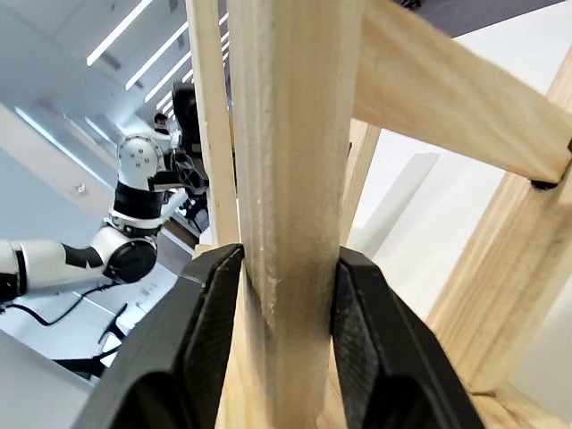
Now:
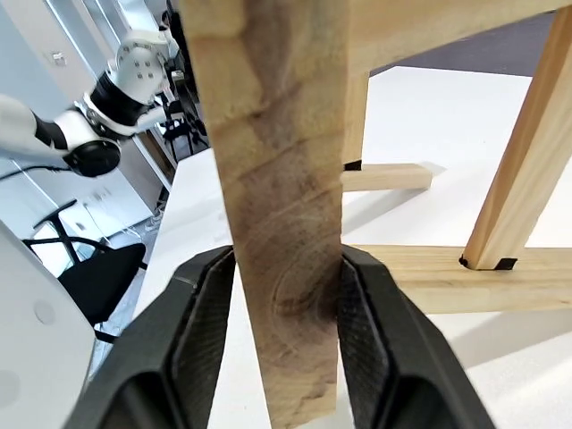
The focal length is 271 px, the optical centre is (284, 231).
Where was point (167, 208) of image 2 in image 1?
hidden
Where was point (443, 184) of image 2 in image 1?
[454, 159]
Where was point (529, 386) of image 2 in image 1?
out of view
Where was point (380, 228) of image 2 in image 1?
[406, 228]
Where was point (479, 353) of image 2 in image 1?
out of view
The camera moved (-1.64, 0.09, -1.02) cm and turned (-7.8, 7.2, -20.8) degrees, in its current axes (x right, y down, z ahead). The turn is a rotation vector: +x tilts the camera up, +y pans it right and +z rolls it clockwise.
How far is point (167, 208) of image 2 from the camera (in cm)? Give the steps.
Same point in image 1: hidden, so can't triangulate
Depth by eye: about 54.0 cm
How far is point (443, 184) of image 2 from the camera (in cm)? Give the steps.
Same point in image 1: (454, 159)
Lens distortion: small
With the camera's turn undone = (454, 159) rotated by (7.8, -7.2, 20.8) degrees = (434, 183)
Disparity in x = 434 - 443 = -9 px, too small to triangulate
Depth by eye: about 30.9 cm
